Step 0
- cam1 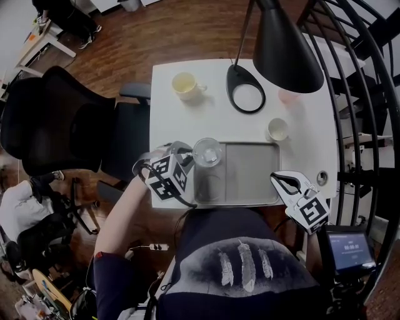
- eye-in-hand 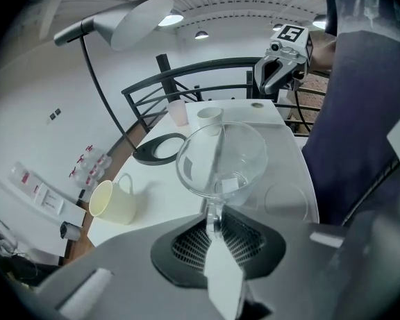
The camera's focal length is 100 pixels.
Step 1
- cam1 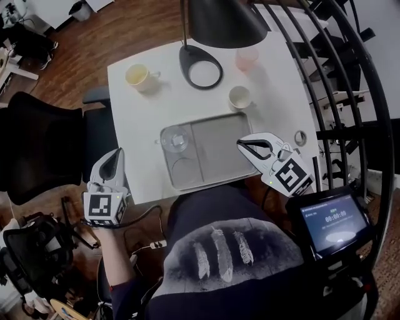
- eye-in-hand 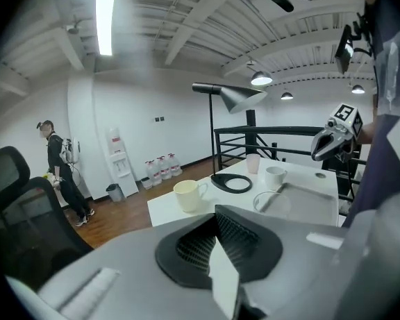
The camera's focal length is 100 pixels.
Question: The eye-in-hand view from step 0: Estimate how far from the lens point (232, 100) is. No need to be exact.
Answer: 20 inches

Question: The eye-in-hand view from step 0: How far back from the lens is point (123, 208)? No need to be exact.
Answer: 8 inches

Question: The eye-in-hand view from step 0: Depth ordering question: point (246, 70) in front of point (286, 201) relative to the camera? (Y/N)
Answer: N

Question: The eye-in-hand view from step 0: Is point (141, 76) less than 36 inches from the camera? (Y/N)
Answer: N

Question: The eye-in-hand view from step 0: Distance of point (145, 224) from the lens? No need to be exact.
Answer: 8 inches

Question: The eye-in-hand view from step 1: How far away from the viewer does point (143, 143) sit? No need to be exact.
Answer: 84 inches

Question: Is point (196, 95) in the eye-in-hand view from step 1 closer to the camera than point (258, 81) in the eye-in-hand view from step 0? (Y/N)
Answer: N

